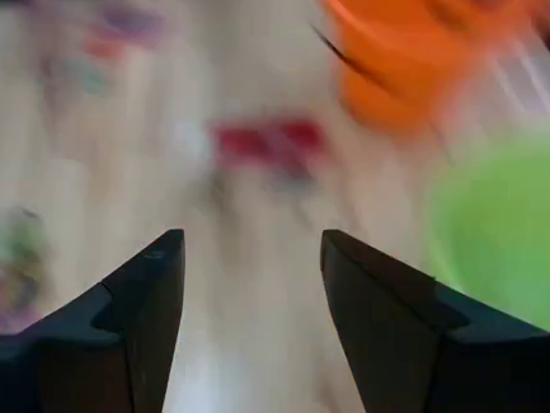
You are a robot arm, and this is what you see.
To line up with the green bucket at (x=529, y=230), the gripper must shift right.
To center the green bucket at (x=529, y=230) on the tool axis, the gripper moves 22.0 cm to the right and 8.6 cm down.
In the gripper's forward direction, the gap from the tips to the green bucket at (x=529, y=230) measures 18.3 cm.
